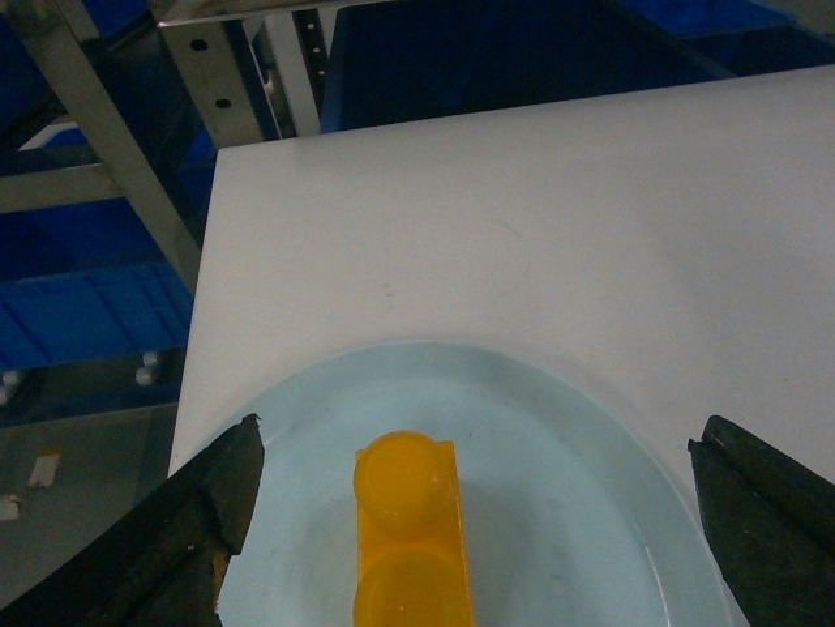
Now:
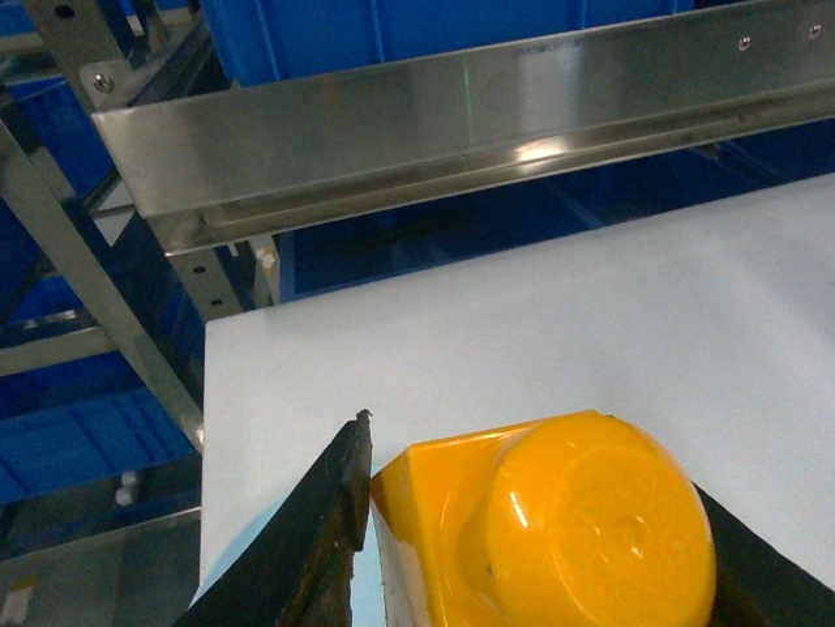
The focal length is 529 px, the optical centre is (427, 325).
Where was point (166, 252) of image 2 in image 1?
[161, 21]
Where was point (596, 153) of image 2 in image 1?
out of view
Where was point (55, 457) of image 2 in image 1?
[74, 327]
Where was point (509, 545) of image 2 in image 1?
moved
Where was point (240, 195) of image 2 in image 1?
out of view
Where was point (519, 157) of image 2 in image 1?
out of view
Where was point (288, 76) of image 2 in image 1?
out of view
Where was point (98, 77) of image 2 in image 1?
out of view
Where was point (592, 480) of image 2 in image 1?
moved
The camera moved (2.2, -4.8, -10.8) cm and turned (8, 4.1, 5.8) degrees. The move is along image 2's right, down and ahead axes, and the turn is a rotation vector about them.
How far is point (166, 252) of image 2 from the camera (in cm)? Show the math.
Match in image 1: (161, 21)
Lens distortion: small
Corrected for the turn = (161, 21) rotated by (-8, -4.1, -5.8) degrees = (105, 131)
Parallax in y = 131 - 252 = -121 px
Pixels from centre = 131 - 325 = -194 px
Depth = (focal length · move down - pixels from centre · move ahead) / parallax = (529 · (-4.8) - (-194) · (-10.8)) / (-121) = (-2539.2 - 2095.2) / (-121) = -4634.4 / (-121) = 38.3 cm
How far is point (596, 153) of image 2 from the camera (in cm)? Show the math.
Match in image 1: out of view, so can't triangulate
Estimated depth ≈ 42.4 cm
